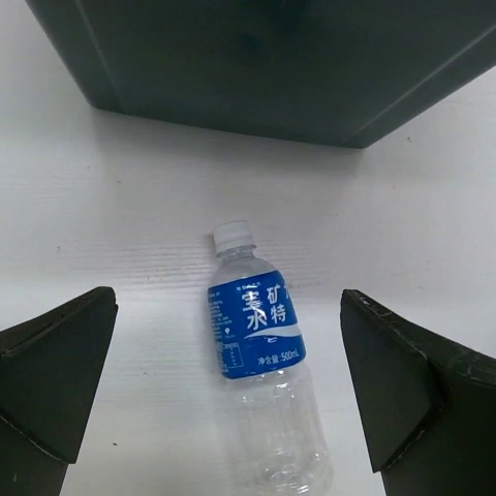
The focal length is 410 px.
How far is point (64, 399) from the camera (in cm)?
10.9
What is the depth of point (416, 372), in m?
0.085
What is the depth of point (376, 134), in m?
0.339
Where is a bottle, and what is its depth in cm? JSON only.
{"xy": [279, 455], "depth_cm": 30.1}
